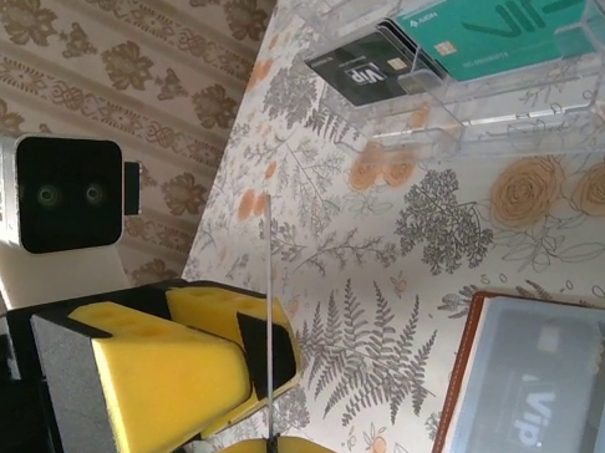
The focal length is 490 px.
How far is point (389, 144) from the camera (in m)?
0.36
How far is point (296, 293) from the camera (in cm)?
42.2
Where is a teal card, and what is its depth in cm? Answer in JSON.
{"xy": [494, 26], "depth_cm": 22.7}
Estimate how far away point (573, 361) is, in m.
0.20
